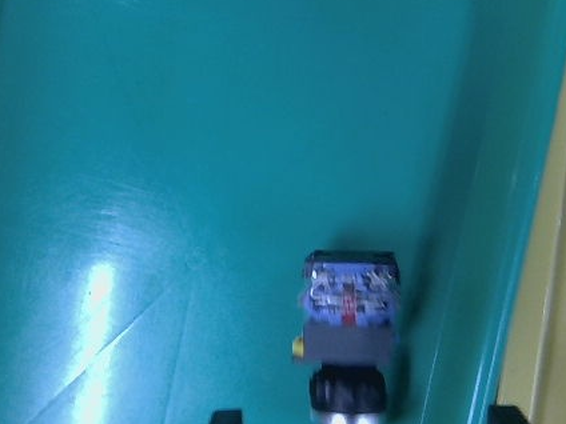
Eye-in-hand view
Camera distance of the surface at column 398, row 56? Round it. The depth is 26cm.
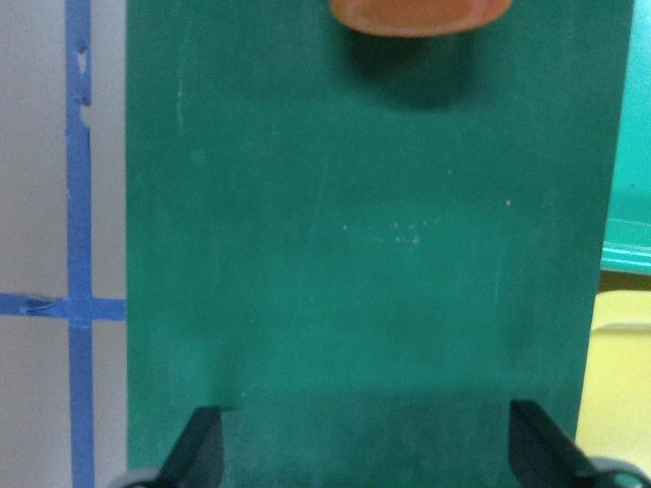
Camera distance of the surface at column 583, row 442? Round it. The depth is 24cm.
